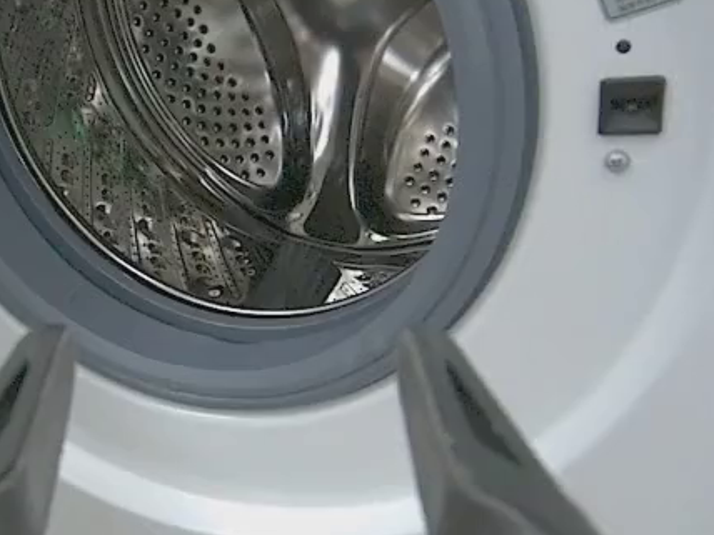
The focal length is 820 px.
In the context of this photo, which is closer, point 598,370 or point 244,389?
point 598,370

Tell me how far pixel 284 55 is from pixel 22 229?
34.3cm

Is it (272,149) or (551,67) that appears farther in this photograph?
(272,149)

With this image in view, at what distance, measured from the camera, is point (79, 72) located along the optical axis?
0.62 meters

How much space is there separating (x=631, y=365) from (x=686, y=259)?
53 millimetres

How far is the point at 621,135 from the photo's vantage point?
0.34 m

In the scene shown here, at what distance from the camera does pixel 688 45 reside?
314mm

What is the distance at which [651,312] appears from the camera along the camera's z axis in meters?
0.36

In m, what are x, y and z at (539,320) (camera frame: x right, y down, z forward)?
(0.079, 0.024, 0.381)

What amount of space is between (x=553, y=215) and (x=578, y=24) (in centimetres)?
7.8

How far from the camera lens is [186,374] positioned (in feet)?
1.51

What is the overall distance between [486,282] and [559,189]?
0.181 ft

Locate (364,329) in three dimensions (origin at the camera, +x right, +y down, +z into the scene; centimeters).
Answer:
(0.3, 3.1, 41.3)

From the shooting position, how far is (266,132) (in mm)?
783

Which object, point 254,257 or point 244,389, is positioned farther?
point 254,257

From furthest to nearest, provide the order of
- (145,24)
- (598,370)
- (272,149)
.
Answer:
(272,149) → (145,24) → (598,370)

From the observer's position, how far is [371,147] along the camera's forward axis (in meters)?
0.76

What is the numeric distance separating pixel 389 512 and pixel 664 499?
0.449 ft

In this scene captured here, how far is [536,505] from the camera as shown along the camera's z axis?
87 mm

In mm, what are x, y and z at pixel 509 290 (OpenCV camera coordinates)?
(66, 11, 380)

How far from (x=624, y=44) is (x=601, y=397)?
0.15 meters

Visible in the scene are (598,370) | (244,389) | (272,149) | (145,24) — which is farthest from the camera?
(272,149)

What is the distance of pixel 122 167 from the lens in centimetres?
66.0
